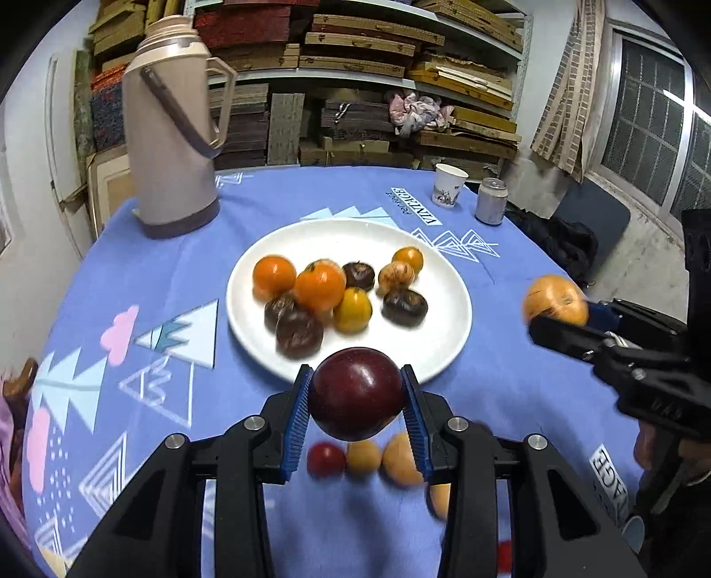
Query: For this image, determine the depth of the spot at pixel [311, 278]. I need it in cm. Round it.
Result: 23cm
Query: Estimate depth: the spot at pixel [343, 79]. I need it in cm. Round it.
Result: 106cm
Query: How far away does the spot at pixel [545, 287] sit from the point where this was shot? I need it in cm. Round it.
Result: 13cm
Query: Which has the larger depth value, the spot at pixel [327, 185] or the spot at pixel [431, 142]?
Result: The spot at pixel [431, 142]
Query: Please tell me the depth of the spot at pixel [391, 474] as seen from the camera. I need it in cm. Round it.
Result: 16cm
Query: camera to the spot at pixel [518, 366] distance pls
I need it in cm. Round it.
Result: 27cm
